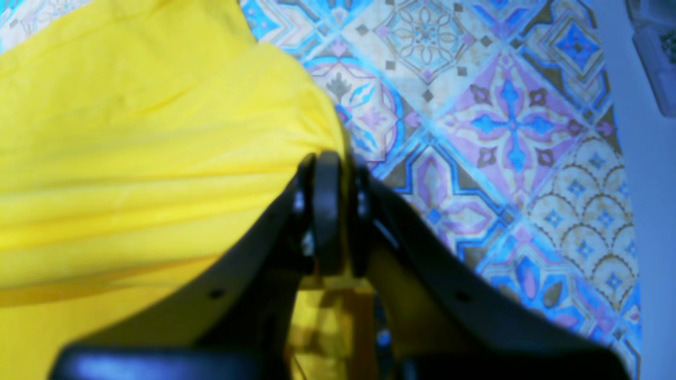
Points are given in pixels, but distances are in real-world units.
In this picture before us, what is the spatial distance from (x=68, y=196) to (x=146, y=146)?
0.043m

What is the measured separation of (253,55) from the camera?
0.563 ft

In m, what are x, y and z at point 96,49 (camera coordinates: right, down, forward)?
(-0.139, -0.081, 0.164)

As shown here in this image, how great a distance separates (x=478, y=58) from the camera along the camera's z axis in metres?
0.214

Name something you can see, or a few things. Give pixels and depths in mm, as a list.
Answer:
- T-shirt (132,159): 153 mm

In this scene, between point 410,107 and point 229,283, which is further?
point 410,107

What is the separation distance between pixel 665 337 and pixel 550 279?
9.4cm

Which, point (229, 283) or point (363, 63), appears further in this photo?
point (363, 63)

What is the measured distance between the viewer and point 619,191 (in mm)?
209

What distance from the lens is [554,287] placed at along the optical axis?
0.189 meters

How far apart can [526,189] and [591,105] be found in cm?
9.3

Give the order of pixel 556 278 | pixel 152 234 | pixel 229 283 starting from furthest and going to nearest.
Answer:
pixel 556 278
pixel 152 234
pixel 229 283

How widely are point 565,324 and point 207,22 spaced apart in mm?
296

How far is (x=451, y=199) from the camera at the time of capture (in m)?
0.192

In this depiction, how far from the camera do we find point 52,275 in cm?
14.0

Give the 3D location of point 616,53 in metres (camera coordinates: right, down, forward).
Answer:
(0.227, -0.112, 0.232)

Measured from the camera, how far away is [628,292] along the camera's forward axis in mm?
195

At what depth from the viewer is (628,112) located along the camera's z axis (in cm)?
22.3
